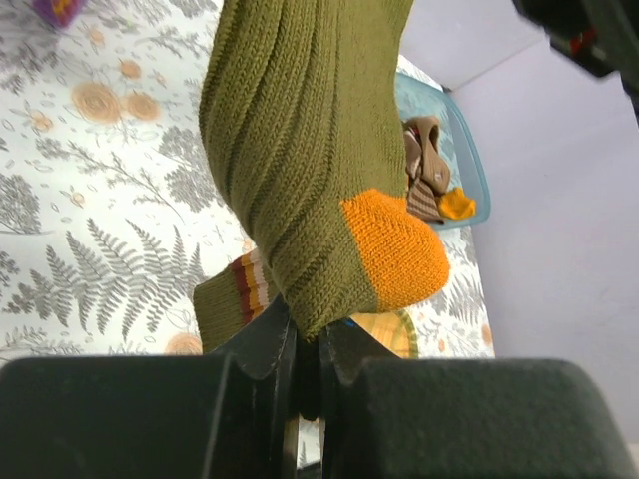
Q: What is the depth value of the spot at x=580, y=38, in inches? Leave out the unit.
A: 7.5
Q: Which one is deeper in the image, the olive-green sock at x=300, y=150 or the spot at x=531, y=288?
A: spot at x=531, y=288
Q: What distance separates the olive-green sock at x=300, y=150 from the spot at x=485, y=269, in inches? Leave out the unit.
A: 32.7
Q: Quick one: depth of the spot at x=485, y=269, in inches? Leave out the unit.
A: 32.7
Q: What's the depth to the spot at x=267, y=113, in inches? Leave out the unit.
A: 3.6
